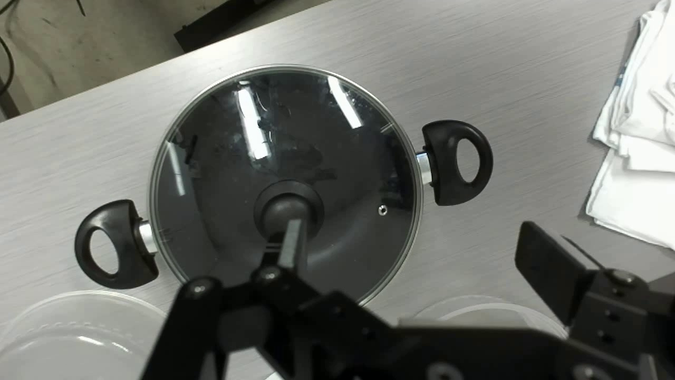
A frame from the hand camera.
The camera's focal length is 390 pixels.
deeper of the white towel seen at (643, 148) and the surface at (402, 252) - the white towel seen at (643, 148)
distant one of the surface at (382, 311), the surface at (387, 143) - the surface at (382, 311)
the surface at (187, 127) camera distance - 0.344 meters
more distant: the surface at (203, 94) or the surface at (641, 188) - the surface at (641, 188)
depth reading for the surface at (421, 191) - 0.361 meters
